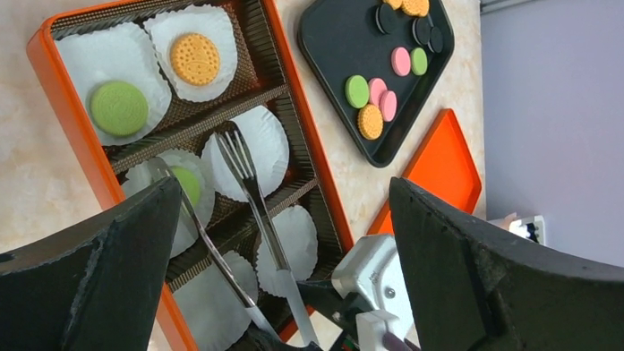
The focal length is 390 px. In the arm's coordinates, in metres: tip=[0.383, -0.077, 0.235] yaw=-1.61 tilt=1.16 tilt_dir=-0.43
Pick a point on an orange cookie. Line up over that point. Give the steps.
Orange cookie: pixel (195, 57)
Spot straight below the gripper: (106, 187)
Gap right in the picture ≈ 0.063 m
Gap up in the picture ≈ 0.119 m
Picture right, in the arm's axes = (cos(yaw), sin(yaw)) = (cos(-1.61), sin(-1.61)) = (-0.039, -0.999)
Picture up, in the arm's axes = (-sin(yaw), cos(yaw)) = (0.999, -0.039)
Move = gap right × picture right + gap up × picture up = 0.063 × (-0.039, -0.999) + 0.119 × (0.999, -0.039) = (0.116, -0.068) m
Target = tip + move = (0.383, -0.077) + (0.116, -0.068) = (0.499, -0.145) m
Distance to move = √(0.116² + (-0.068)²) = 0.134 m
Already lined up (within 0.02 m)? 0.134 ≥ 0.02, so no
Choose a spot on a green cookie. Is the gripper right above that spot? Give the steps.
Green cookie: pixel (118, 108)
Spot straight below the gripper: (106, 187)
Gap right in the picture ≈ -0.001 m
Gap up in the picture ≈ 0.062 m
Picture right, in the arm's axes = (cos(yaw), sin(yaw)) = (cos(-1.61), sin(-1.61)) = (-0.039, -0.999)
Picture up, in the arm's axes = (-sin(yaw), cos(yaw)) = (0.999, -0.039)
Move = gap right × picture right + gap up × picture up = -0.001 × (-0.039, -0.999) + 0.062 × (0.999, -0.039) = (0.062, -0.001) m
Target = tip + move = (0.383, -0.077) + (0.062, -0.001) = (0.445, -0.078) m
Distance to move = √(0.062² + (-0.001)²) = 0.062 m
Lined up (within 0.02 m)? 0.062 ≥ 0.02, so no
